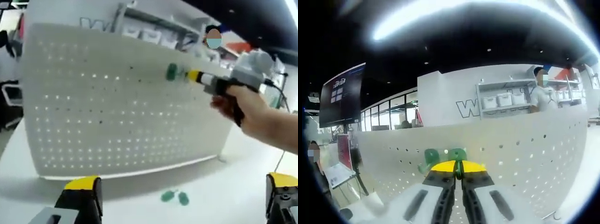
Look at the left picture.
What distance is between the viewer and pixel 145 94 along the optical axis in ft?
1.182

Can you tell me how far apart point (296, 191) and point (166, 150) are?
420 millimetres

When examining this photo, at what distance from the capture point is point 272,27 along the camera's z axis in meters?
2.247

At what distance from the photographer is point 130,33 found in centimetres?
201.0

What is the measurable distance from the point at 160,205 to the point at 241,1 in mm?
3305

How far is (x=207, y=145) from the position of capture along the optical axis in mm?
556

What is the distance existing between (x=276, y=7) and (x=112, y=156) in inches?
131.70

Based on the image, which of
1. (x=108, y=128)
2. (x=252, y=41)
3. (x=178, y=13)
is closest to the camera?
(x=108, y=128)

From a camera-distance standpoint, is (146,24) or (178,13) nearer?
(146,24)

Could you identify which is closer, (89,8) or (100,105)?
(100,105)

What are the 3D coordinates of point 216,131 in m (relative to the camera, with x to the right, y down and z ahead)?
(0.257, 0.077, 0.544)

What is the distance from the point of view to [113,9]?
7.341 ft

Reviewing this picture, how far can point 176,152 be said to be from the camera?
487 millimetres

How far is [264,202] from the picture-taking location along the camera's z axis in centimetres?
33.6

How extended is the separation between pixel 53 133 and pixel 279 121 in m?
0.439

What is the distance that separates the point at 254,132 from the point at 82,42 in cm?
35.5

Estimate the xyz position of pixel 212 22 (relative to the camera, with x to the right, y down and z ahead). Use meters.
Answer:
(1.250, -1.899, 2.599)

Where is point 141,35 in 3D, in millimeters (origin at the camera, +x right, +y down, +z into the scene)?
(-150, -1127, 2075)

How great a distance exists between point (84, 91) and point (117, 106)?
0.082 metres

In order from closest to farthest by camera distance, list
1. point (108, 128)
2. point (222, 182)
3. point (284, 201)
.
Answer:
point (284, 201) → point (108, 128) → point (222, 182)

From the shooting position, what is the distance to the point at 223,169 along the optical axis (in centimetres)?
53.0

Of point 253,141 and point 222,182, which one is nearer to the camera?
point 222,182

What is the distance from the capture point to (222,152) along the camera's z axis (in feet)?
2.154
